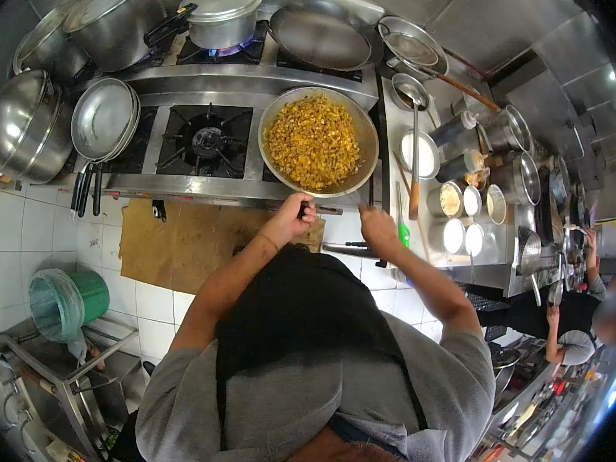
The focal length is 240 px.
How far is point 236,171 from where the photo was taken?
692 mm

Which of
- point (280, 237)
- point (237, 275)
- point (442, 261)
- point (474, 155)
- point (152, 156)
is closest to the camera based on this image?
point (237, 275)

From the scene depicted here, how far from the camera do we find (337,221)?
145.0 cm

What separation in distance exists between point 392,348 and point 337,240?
3.838ft

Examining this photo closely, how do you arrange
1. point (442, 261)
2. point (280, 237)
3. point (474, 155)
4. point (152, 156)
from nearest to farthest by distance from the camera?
1. point (280, 237)
2. point (474, 155)
3. point (152, 156)
4. point (442, 261)

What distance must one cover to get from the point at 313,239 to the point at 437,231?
78.2cm

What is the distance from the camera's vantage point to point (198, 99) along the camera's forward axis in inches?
26.28

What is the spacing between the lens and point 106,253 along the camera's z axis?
105.5 centimetres

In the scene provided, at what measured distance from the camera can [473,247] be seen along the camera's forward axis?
669mm

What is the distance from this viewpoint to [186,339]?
302mm

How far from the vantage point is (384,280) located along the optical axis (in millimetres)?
1512

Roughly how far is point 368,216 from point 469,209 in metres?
0.46

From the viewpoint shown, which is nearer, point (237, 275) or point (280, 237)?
point (237, 275)

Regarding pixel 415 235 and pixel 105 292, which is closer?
pixel 415 235

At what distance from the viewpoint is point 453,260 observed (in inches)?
28.63

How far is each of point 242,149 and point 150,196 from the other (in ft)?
1.26

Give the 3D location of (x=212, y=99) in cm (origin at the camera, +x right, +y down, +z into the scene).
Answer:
(-32.9, -46.0, 68.8)

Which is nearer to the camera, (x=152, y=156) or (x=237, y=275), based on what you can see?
(x=237, y=275)

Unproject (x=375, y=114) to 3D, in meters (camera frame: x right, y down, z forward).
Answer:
(0.242, -0.405, 0.739)

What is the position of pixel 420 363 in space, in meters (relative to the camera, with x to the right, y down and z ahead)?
(0.133, 0.155, 0.222)

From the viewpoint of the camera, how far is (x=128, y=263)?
1.10 meters

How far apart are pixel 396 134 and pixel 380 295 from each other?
112.9cm

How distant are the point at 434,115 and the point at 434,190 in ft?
1.03
